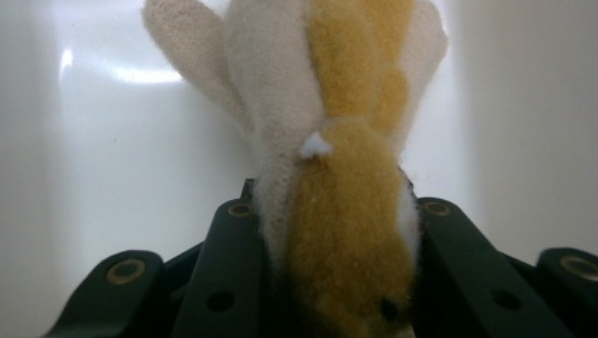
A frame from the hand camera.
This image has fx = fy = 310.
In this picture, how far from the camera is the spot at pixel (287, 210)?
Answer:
The camera is 2.8 inches from the spot at pixel (287, 210).
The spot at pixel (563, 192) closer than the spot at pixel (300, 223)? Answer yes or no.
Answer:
No
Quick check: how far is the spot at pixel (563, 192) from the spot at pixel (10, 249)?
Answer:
About 10.3 inches, straight-line.
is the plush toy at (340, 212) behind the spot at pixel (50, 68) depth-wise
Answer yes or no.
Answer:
No
